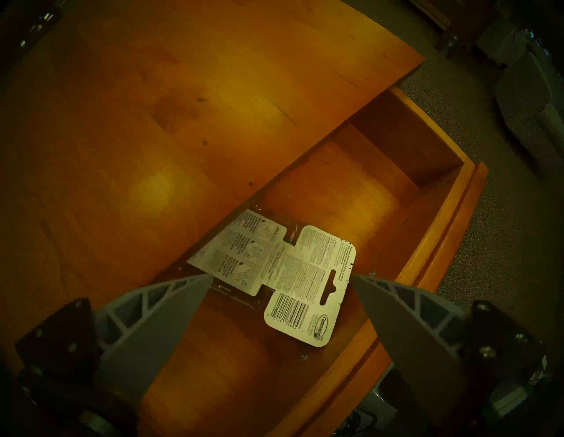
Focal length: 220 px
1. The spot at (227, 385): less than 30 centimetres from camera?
yes
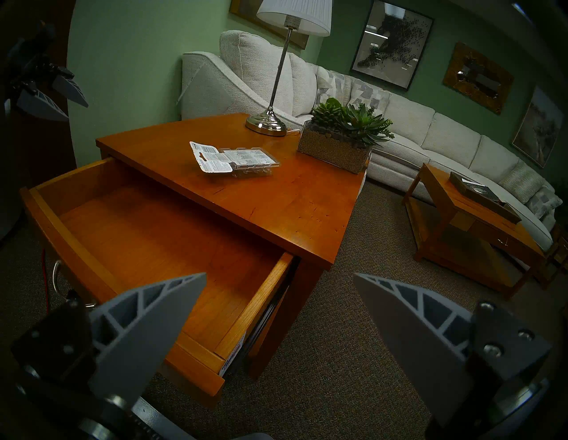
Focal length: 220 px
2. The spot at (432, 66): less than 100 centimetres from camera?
no
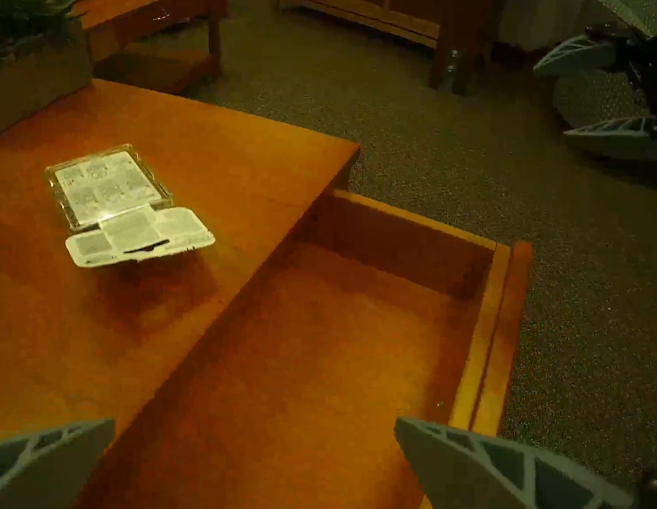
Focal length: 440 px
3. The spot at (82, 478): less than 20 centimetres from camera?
yes
